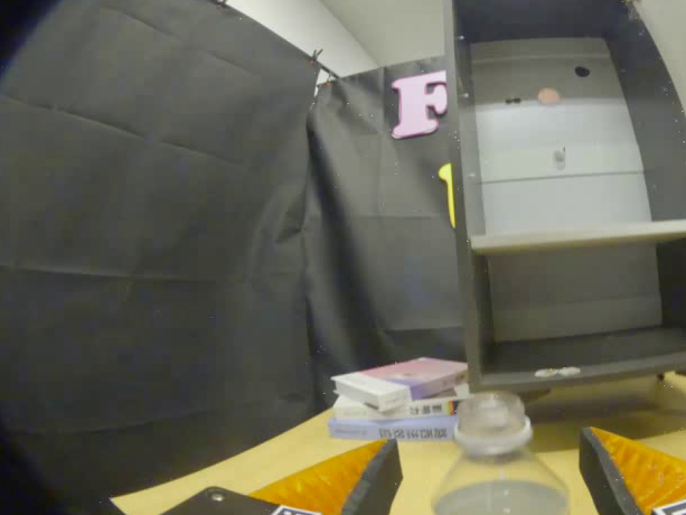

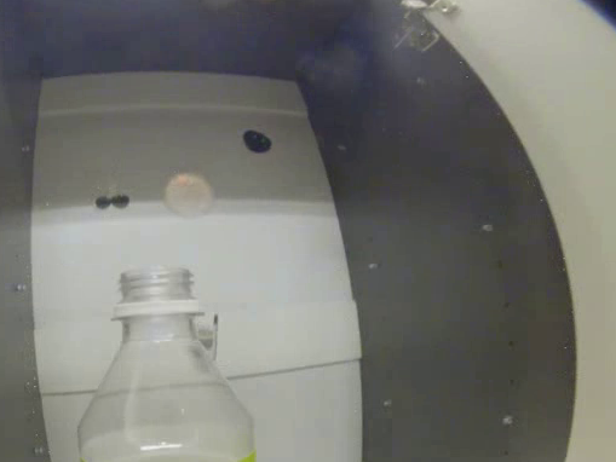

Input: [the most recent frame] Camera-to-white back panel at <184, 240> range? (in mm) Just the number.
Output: 410
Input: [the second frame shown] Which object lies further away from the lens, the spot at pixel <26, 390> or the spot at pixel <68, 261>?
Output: spot at pixel <68, 261>
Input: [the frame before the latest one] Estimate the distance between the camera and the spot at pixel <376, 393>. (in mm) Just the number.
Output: 562
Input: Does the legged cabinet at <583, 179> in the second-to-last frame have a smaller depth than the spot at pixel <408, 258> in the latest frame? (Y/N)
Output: N.
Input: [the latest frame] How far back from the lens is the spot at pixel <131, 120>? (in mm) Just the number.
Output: 444
